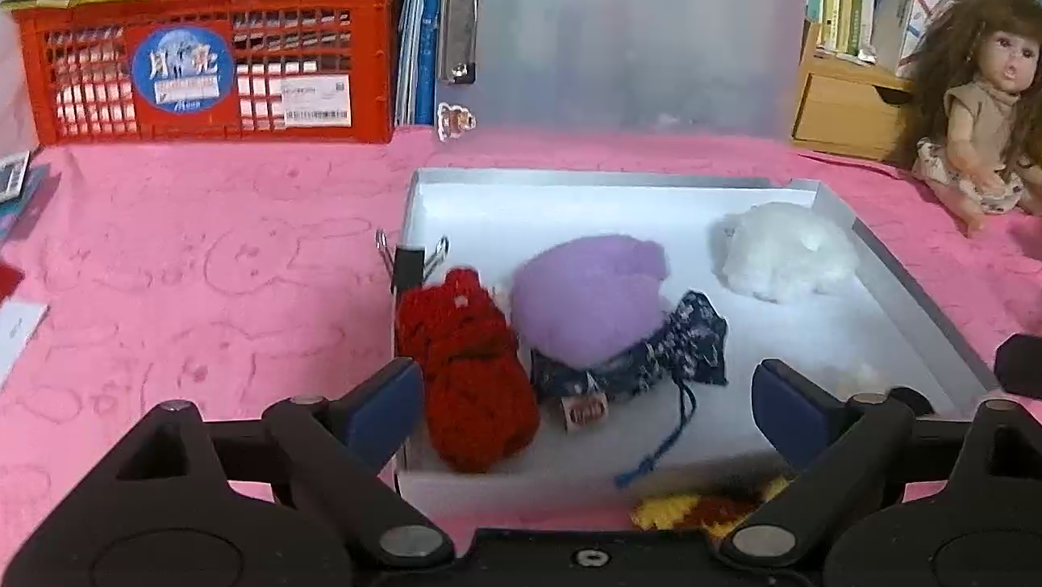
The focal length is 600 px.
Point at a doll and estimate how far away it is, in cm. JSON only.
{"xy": [994, 77], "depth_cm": 48.3}
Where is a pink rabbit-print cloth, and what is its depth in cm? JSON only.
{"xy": [223, 278], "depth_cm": 30.7}
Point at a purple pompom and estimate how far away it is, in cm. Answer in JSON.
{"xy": [586, 296], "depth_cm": 25.1}
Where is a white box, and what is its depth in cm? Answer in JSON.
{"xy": [497, 220], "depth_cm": 38.6}
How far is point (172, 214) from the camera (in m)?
0.349
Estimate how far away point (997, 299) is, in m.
0.395
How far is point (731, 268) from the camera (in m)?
0.359
